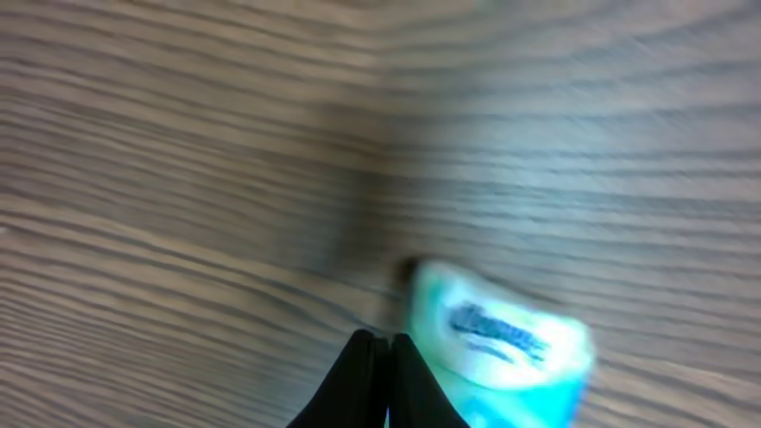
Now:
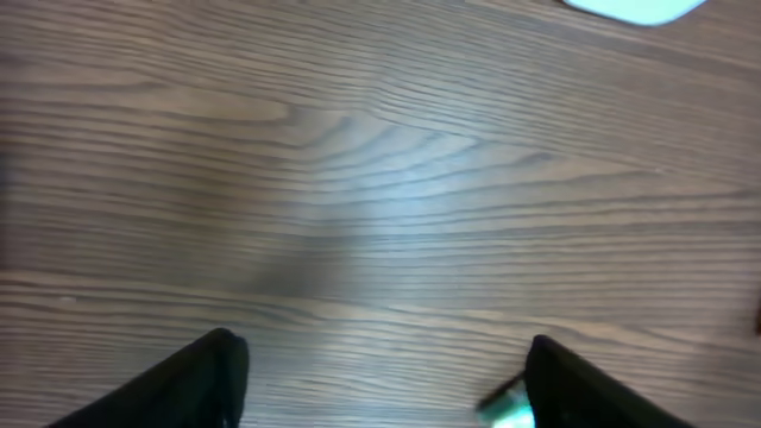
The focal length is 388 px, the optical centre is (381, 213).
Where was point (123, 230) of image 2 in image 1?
[84, 133]
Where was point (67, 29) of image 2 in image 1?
out of view
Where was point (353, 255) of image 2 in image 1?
[446, 216]
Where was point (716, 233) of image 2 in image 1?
out of view
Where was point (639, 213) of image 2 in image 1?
out of view
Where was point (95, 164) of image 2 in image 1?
[57, 28]
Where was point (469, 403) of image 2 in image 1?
out of view
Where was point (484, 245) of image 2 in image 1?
[731, 231]
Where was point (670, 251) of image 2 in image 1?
out of view
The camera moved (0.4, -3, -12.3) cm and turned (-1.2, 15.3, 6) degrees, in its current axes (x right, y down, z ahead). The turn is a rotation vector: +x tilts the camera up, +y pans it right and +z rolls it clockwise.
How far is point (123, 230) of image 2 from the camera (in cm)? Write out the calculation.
In image 1: (84, 133)
Lens distortion: small
With the camera's turn undone = (84, 133) rotated by (1.2, -15.3, -6) degrees = (-142, 146)
Shift in x = -142 - 123 = -265 px
Pixels from centre = -142 - 381 = -523 px
Depth = (focal length * move right - pixels from centre * move ahead) / shift = (388 * 0.4 - (-523) * (-12.3)) / (-265) = (155.2 - 6432.9) / (-265) = -6277.7 / (-265) = 23.7 cm
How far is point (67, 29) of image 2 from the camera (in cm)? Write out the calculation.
In image 1: out of view, so can't triangulate
Depth by eye ~ 22.5 cm
